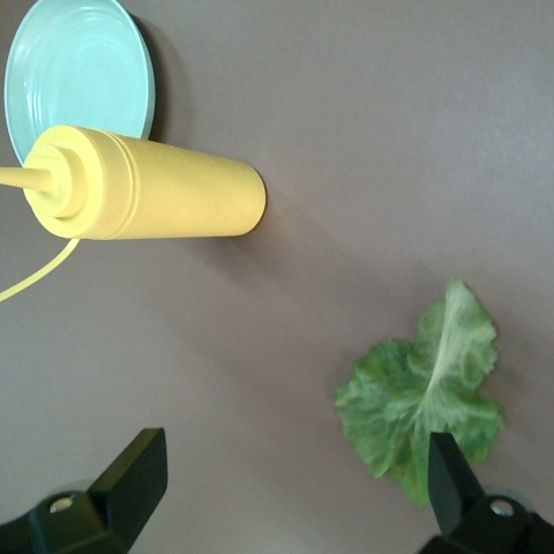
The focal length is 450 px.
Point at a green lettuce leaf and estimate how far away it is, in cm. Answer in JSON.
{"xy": [410, 391], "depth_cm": 33.1}
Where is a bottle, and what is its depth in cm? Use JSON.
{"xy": [91, 184], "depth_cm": 23.2}
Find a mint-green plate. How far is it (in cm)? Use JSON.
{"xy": [79, 69], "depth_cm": 44.6}
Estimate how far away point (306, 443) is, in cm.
39.1
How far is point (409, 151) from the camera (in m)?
0.328
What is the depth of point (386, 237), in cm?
34.2
